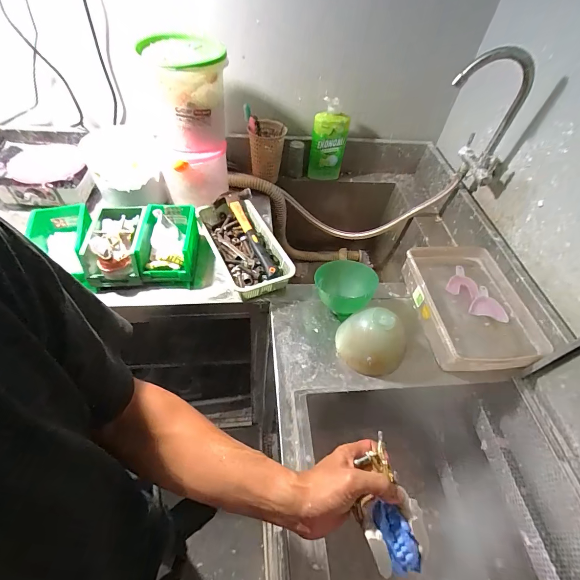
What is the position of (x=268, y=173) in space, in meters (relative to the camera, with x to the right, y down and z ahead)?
(-0.061, -0.333, 0.917)

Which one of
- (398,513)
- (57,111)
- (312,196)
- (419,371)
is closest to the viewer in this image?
(398,513)

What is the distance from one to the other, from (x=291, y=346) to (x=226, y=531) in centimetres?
93.1

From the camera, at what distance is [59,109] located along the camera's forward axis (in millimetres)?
775

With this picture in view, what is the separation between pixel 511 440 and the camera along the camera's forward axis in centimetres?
59.6

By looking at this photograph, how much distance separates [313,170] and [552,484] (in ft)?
2.837

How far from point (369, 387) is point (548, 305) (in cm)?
36.3

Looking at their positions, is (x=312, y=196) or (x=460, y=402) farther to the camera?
(x=312, y=196)

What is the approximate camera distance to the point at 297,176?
3.115 feet

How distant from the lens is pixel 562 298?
58.3cm

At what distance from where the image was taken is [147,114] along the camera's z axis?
69.8 cm

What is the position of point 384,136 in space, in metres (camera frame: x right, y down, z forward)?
(0.265, -0.432, 0.899)

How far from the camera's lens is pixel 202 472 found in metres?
0.344

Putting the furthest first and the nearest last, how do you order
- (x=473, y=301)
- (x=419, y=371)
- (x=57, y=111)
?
(x=57, y=111) → (x=473, y=301) → (x=419, y=371)

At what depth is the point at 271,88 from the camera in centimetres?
92.9

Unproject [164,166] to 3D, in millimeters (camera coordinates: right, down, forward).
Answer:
(-294, -289, 747)

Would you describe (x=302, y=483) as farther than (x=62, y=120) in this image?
No

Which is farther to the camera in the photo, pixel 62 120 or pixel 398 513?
pixel 62 120

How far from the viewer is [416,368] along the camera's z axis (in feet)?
1.962

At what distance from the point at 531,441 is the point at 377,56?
704 mm

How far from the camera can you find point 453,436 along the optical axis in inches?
26.75

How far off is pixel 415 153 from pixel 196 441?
920 millimetres

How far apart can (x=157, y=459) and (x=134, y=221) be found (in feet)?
1.600
